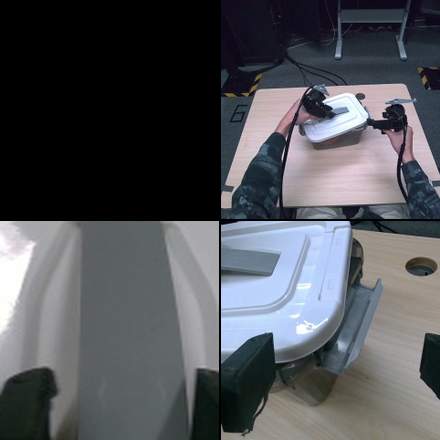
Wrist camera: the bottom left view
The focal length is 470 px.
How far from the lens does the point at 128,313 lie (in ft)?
0.347

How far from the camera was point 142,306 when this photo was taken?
107 mm

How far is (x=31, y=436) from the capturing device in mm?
73

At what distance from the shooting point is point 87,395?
0.307 feet

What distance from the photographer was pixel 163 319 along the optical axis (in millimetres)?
106

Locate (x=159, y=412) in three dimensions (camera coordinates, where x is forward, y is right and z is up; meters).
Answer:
(0.094, 0.010, -0.017)

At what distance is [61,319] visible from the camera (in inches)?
4.85

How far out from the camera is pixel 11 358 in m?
0.118

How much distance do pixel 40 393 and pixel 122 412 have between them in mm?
17

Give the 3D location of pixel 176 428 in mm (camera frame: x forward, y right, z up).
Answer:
(93, 13, -20)

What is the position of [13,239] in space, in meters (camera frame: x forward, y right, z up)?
(0.143, -0.029, 0.027)

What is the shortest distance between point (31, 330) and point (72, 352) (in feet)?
0.049

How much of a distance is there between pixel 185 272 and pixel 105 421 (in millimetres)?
61

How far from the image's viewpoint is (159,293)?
110 mm

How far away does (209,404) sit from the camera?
0.088 meters
